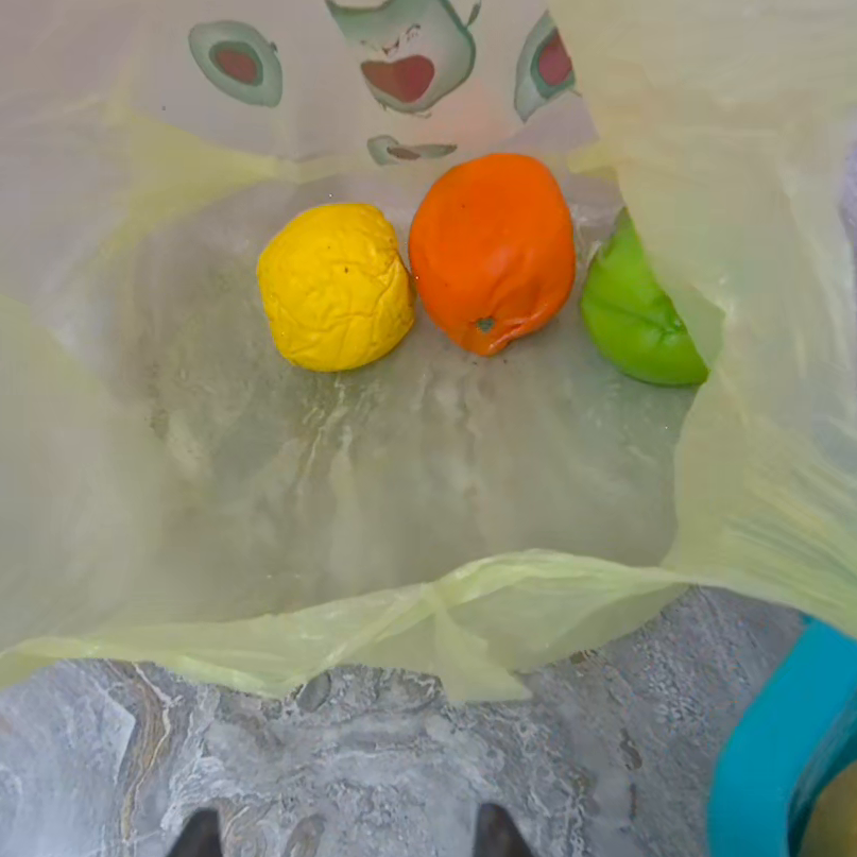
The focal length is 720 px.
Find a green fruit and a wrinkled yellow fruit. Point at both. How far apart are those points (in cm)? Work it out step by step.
Green fruit: pixel (636, 328), depth ≈ 28.2 cm
Wrinkled yellow fruit: pixel (331, 275), depth ≈ 29.4 cm
Offset across the image ≈ 12.2 cm
Depth offset = 29.4 - 28.2 = 1.2 cm
Straight-line distance = sqrt(offset across the image^2 + depth offset^2) = sqrt(12.2^2 + 1.2^2) = 12.3 cm
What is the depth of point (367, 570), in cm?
28.9
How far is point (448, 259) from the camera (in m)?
0.29
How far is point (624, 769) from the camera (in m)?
0.24
